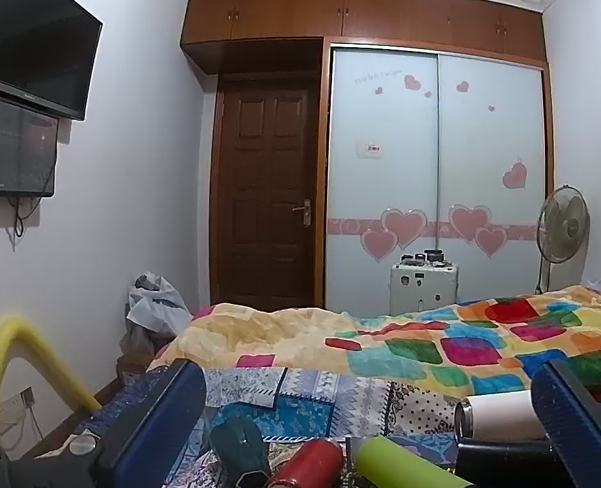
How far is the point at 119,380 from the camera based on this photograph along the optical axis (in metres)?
1.78

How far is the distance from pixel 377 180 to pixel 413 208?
0.28m

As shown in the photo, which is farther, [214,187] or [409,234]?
[214,187]

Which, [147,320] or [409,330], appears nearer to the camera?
[409,330]

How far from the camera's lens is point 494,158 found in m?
2.26

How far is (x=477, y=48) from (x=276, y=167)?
1.74m

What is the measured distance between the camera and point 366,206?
94.14 inches

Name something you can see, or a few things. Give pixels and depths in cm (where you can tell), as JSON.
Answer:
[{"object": "bright checked quilt", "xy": [471, 350], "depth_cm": 97.5}, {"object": "wall television", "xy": [27, 34]}, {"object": "standing fan", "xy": [563, 229], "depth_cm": 172.9}]

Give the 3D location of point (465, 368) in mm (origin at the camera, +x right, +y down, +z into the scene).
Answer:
(402, 313, 877)

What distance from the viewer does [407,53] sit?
7.498ft

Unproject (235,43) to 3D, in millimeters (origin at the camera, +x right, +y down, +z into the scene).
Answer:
(-491, -1359, 2411)

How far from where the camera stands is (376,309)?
2.41 meters

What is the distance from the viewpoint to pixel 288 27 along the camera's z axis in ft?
7.61

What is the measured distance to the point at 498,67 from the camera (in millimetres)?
2204

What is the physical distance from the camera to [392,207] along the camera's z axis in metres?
2.37

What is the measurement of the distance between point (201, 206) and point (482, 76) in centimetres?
231.4

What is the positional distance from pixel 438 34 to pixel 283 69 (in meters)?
1.26

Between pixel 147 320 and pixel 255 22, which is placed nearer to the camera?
pixel 147 320
